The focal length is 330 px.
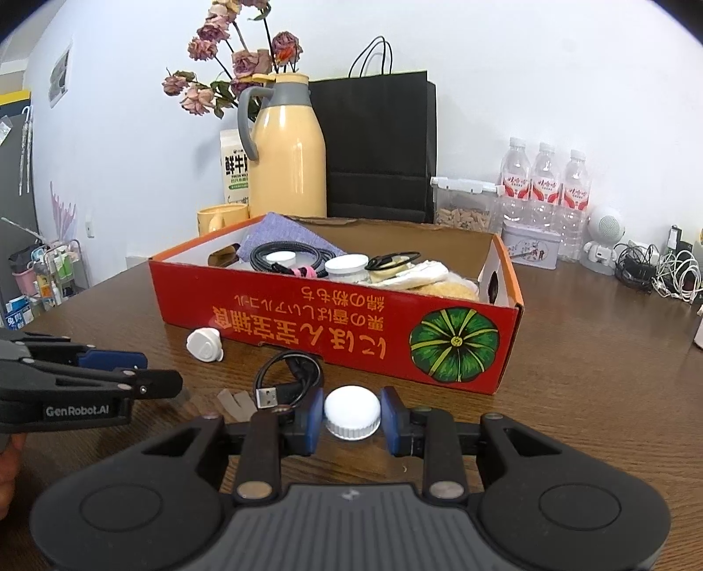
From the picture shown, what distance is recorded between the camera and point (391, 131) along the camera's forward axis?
52.0 cm

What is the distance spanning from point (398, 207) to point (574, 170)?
369 mm

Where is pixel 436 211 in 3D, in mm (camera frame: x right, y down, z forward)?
(149, -186, 544)

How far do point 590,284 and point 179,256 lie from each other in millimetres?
595

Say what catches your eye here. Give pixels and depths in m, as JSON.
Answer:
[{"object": "white round cap", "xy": [351, 412], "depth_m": 0.127}]

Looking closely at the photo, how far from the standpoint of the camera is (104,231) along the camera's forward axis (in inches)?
46.07

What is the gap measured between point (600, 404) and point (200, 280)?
0.346 meters

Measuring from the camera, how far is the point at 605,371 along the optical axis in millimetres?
234

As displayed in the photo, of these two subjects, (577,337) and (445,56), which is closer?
(577,337)

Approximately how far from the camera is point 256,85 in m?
0.490

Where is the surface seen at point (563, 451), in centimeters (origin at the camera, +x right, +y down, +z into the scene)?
(5.1, 3.3, 6.2)

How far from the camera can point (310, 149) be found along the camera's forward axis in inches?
19.08

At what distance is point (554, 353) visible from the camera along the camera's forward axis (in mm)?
263

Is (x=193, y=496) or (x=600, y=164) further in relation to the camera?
(x=600, y=164)

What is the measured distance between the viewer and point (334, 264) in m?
0.299

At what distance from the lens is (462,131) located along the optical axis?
1.848 ft

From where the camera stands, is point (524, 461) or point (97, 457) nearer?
point (524, 461)

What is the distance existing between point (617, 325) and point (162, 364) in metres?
0.503
